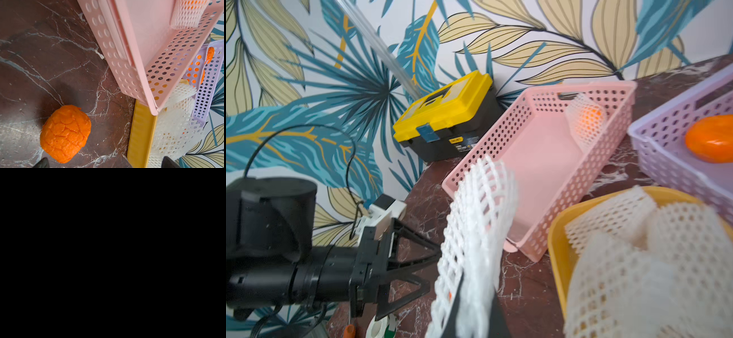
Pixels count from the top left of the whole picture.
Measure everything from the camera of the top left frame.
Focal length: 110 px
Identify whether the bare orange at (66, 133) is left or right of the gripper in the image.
For the bare orange at (66, 133), it's left.
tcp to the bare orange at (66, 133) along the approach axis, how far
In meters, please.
Approx. 0.032 meters.
